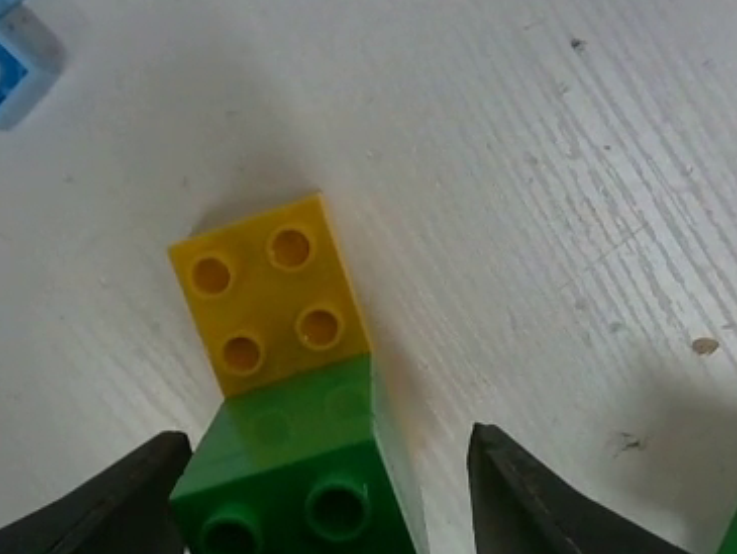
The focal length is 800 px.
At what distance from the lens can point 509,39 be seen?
16.6 cm

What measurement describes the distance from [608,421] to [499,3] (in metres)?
0.09

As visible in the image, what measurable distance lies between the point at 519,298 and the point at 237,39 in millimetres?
80

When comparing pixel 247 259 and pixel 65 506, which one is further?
pixel 247 259

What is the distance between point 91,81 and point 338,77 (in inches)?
1.99

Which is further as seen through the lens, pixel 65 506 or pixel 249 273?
pixel 249 273

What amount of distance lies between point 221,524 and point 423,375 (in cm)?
7.6

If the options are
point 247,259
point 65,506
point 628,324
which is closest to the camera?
point 65,506

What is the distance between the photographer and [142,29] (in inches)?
6.49

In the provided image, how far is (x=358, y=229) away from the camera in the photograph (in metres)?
0.17

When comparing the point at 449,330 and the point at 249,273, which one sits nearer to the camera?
the point at 249,273

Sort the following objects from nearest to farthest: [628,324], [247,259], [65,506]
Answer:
[65,506]
[247,259]
[628,324]

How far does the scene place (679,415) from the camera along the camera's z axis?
17.8cm

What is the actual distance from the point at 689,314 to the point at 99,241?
0.13 meters

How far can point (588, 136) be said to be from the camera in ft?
0.55

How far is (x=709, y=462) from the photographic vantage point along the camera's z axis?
180 millimetres

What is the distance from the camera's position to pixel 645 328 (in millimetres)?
175

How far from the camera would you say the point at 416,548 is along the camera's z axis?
0.365 ft

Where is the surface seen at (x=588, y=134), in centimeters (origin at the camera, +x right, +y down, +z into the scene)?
(4.6, -2.9, 16.8)

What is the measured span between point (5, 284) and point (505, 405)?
0.372ft

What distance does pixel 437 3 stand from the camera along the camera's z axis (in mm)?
164

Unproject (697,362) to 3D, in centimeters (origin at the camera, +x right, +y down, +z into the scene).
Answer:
(7.3, 1.9, 17.6)

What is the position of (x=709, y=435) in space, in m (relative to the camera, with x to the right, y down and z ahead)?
(0.077, 0.036, 0.179)
